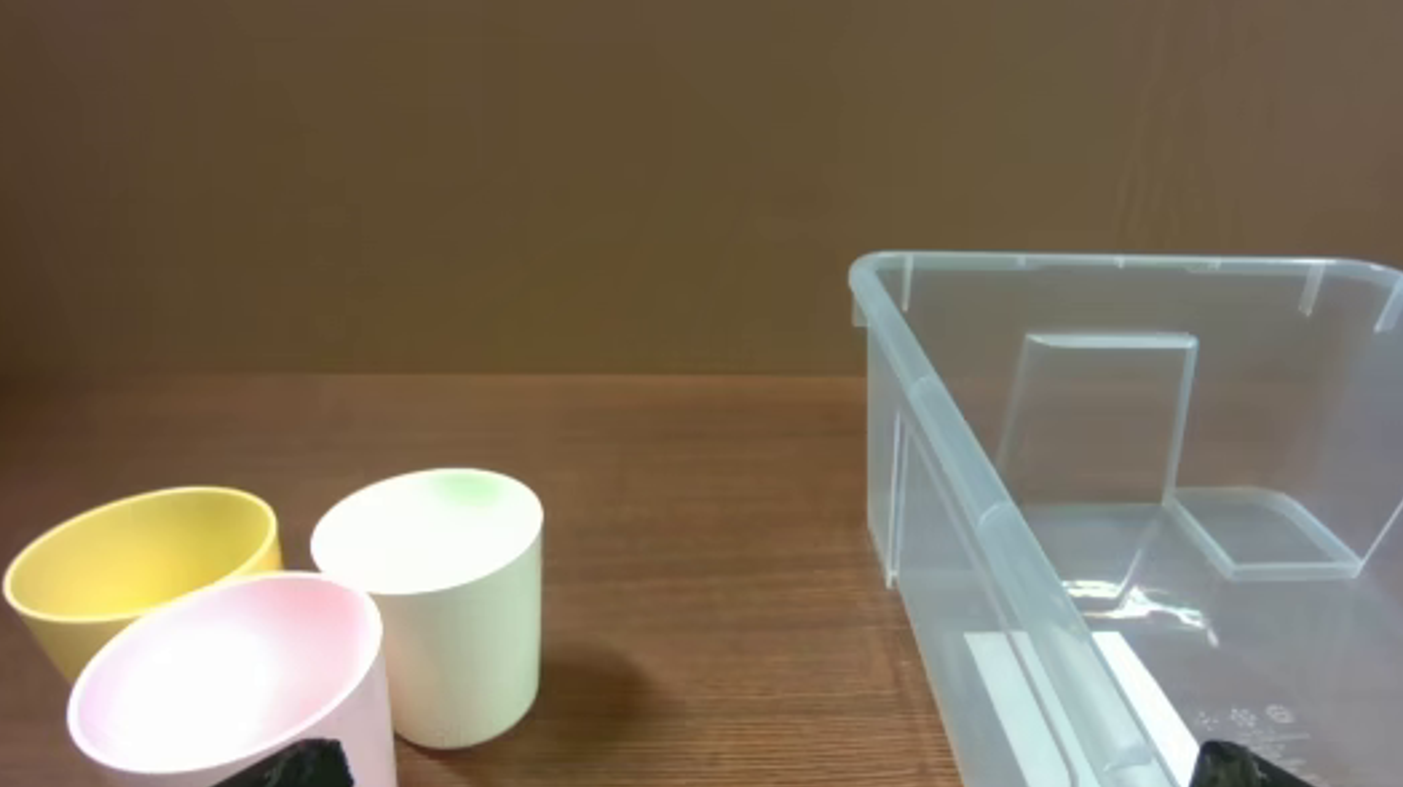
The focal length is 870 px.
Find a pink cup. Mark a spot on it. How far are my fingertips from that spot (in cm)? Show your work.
Where the fingertips would meet: pixel (762, 784), depth ≈ 9.5 cm
Pink cup: pixel (236, 700), depth ≈ 27.6 cm
Ahead = object depth - fingertip depth = 27.6 - 9.5 = 18.1 cm
Right of the fingertips ≈ -17.0 cm
Down from the fingertips ≈ 3.8 cm
Total distance = √(ahead² + right² + down²) = √(18.1² + (-17.0)² + 3.8²) = 25.1 cm
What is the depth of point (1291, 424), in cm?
46.2
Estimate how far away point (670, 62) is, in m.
0.518
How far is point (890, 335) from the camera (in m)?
0.333
